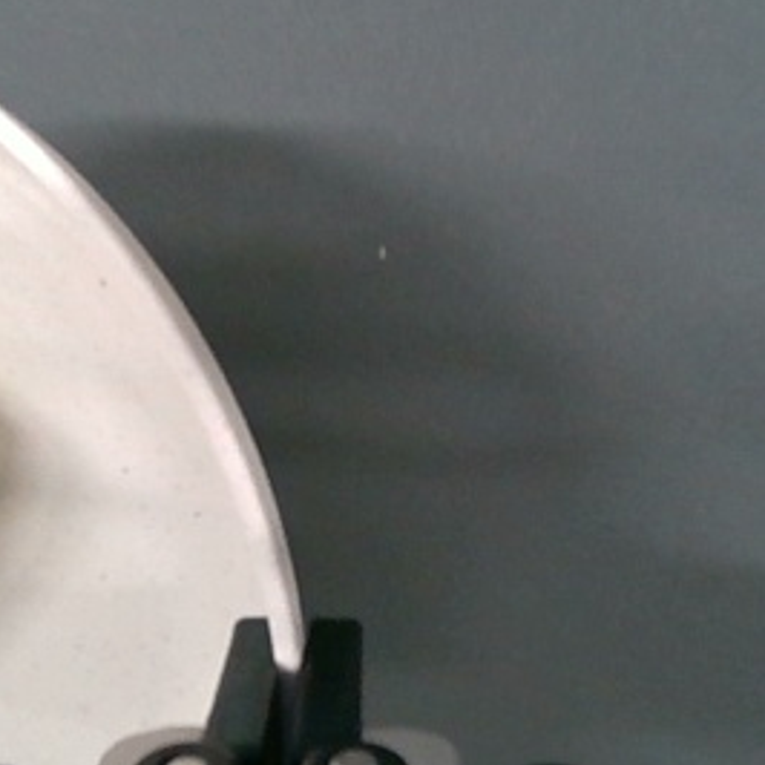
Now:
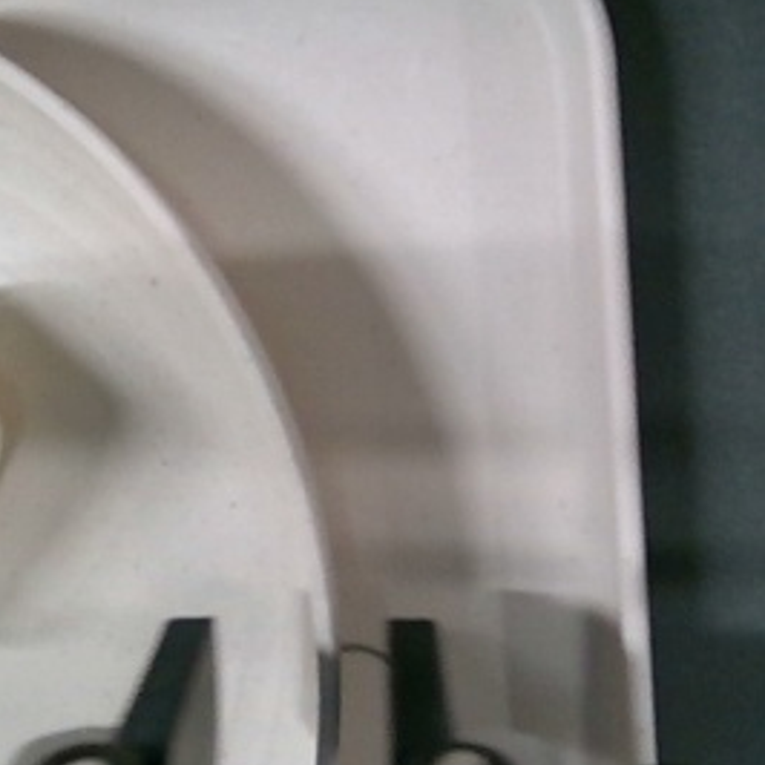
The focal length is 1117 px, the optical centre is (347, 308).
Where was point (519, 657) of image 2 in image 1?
out of view
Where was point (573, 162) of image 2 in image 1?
out of view
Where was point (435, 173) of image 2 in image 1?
out of view
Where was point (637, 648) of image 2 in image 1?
out of view
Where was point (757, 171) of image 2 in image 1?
out of view
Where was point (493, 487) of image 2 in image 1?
out of view
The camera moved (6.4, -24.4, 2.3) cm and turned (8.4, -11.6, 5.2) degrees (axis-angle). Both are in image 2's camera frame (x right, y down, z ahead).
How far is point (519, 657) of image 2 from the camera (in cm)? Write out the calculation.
Match in image 1: out of view, so can't triangulate
Depth by eye ≈ 17.7 cm
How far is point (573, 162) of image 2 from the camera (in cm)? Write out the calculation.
Match in image 1: out of view, so can't triangulate
Depth by eye ≈ 16.2 cm
